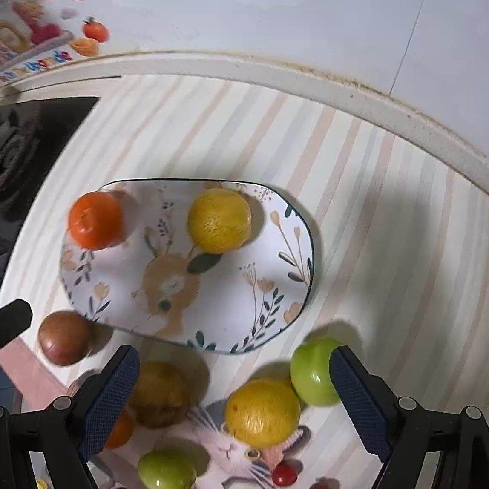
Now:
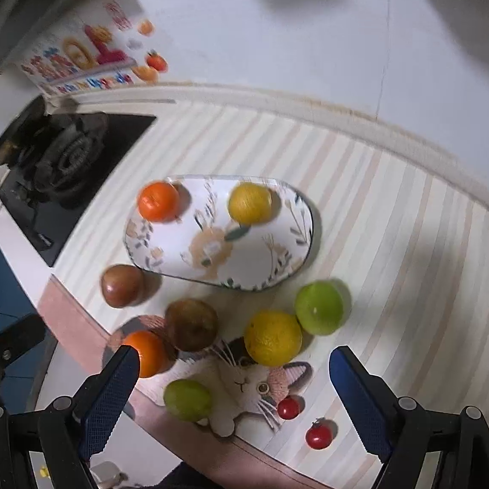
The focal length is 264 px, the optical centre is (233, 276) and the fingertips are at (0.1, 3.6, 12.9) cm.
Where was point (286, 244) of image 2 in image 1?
[275, 279]
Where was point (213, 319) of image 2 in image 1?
[182, 390]
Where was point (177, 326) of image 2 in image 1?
[138, 407]
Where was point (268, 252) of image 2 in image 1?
[249, 290]
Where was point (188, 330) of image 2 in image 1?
[153, 408]
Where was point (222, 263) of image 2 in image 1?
[186, 306]
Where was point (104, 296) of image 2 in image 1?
[47, 355]
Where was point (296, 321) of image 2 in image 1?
[291, 390]
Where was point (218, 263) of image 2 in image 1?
[181, 306]
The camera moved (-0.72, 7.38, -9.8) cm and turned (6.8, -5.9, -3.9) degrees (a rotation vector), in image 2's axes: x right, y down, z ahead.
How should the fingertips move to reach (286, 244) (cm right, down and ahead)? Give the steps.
Same point in image 1: (275, 279)
Lens distortion: small
With the camera's turn undone = (275, 279) rotated by (-6.8, 5.9, 3.9) degrees = (303, 315)
Disparity in y = 315 - 244 = 71 px
Pixels from centre = 315 - 276 = 39 px
Depth = (focal length * move down - pixels from centre * move ahead) / disparity = (264 * 7.38 - 39 * (-9.8)) / 71 = (1948.32 - (-382.2)) / 71 = 2330.52 / 71 = 32.8 cm
Right of the camera: about 6.8 cm
Down from the camera: about -4.1 cm
From the fingertips = (right, down, depth) - fingertips = (6.8, -4.1, 32.8) - (0.1, 3.6, 12.9) = (6.7, -7.7, 19.9) cm
Is that point where the fingertips would close? no
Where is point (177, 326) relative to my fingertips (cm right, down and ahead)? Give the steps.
Same point in image 1: (138, 407)
Lens distortion: too large to triangulate
Depth: about 28.7 cm
Right of the camera: about -6.2 cm
Down from the camera: about 5.6 cm
From the fingertips = (right, down, depth) - fingertips = (-6.2, 5.6, 28.7) - (0.1, 3.6, 12.9) = (-6.3, 2.0, 15.8) cm
Is that point where the fingertips would close? no
